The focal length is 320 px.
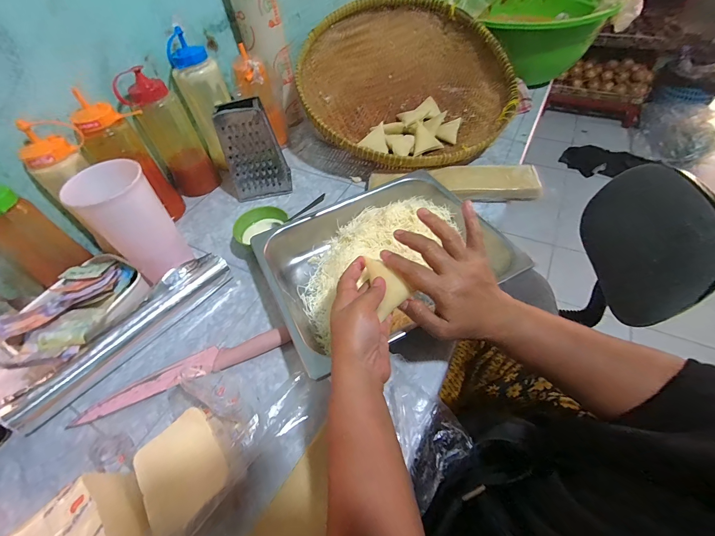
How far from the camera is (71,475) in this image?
361 mm

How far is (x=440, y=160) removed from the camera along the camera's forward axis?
586 mm

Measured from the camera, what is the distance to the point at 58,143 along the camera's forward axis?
1.498 feet

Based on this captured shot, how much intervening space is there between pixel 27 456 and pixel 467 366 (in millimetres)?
735

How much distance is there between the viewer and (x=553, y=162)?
191.3 cm

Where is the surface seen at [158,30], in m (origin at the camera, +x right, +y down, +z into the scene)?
(-0.342, -0.409, 0.555)

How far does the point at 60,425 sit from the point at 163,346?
13.7 centimetres

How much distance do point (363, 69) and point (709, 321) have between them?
1.425 meters

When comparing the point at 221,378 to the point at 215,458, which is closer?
the point at 215,458

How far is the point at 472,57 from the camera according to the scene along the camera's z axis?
0.747 m

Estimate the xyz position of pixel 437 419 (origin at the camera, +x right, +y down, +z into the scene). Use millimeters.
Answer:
(94, 178, 378)

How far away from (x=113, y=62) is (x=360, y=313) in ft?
1.937

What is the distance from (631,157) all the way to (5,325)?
7.847ft

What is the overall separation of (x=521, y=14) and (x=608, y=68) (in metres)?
1.452

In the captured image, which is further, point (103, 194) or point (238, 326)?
point (238, 326)

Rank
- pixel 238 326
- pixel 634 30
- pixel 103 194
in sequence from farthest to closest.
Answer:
pixel 634 30
pixel 238 326
pixel 103 194

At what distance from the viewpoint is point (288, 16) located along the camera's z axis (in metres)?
1.000

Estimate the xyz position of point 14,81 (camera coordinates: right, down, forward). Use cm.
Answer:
(-45.7, -24.9, 43.1)

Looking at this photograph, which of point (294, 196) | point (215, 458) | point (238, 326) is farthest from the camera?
point (294, 196)

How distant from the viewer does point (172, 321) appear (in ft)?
1.568

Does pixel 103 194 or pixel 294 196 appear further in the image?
pixel 294 196

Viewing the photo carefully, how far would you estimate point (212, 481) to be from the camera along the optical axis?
0.992ft

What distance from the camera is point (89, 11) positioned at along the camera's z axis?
47.4 cm
